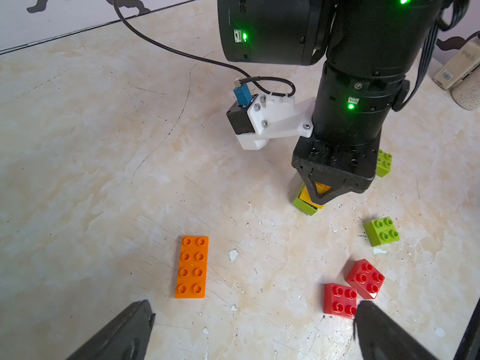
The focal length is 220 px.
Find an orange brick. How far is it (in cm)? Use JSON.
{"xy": [195, 244], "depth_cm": 26.1}
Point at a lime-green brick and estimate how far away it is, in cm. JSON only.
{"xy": [381, 231], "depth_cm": 30.0}
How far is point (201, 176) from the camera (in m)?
0.310
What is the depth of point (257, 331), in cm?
24.4
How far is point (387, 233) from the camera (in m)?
0.300
